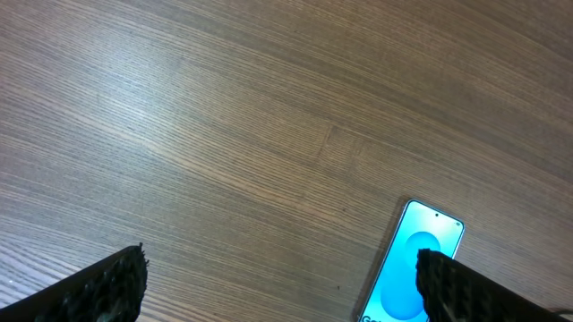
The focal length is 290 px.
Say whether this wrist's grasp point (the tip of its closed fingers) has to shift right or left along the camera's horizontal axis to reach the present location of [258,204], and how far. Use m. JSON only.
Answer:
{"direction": "left", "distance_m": 0.028}

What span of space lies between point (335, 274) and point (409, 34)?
0.273 m

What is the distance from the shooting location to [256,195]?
0.293 m

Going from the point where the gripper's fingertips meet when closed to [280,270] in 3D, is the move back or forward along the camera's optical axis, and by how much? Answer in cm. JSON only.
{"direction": "forward", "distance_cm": 19.7}

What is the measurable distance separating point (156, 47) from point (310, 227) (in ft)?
0.781

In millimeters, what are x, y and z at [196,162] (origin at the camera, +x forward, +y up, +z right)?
(287, 0, -90)

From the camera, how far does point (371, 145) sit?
0.310 meters

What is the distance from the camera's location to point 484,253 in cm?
32.0

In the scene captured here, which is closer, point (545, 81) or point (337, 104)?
point (337, 104)

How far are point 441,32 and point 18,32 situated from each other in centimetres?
43.3

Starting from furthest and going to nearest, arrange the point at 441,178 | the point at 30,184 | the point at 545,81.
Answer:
1. the point at 545,81
2. the point at 441,178
3. the point at 30,184

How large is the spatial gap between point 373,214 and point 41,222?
1.059 feet

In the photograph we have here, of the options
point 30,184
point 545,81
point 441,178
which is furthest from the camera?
point 545,81

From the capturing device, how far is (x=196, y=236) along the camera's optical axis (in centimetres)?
28.4

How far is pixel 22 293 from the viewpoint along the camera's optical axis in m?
0.263

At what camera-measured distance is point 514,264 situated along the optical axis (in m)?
0.324

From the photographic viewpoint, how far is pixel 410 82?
12.52 inches

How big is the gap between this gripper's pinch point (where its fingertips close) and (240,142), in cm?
21.0

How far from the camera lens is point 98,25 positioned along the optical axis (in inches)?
11.09

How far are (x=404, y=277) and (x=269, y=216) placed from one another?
0.155 meters

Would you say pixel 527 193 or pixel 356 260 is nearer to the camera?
pixel 356 260

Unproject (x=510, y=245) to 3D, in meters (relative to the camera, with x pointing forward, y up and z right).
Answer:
(0.324, -0.094, 0.252)

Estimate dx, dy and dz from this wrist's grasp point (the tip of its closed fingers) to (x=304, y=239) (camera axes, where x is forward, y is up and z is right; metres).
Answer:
(0.201, -0.045, 0.019)

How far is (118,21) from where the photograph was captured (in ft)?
0.933

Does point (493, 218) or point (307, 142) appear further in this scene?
point (493, 218)

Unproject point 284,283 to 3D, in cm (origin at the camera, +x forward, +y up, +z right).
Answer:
(29.2, -12.2, -0.3)

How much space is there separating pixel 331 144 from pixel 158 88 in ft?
0.599
